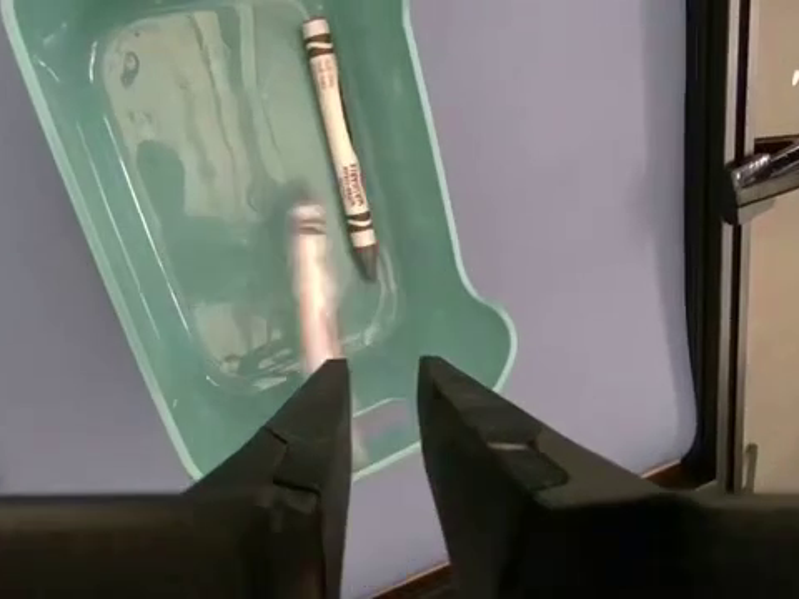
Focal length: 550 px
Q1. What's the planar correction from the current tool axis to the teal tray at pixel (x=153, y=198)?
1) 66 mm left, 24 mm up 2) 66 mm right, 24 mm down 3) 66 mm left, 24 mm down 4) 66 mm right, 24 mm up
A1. 1

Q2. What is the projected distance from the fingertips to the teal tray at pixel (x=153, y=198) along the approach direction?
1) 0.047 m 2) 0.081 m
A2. 2

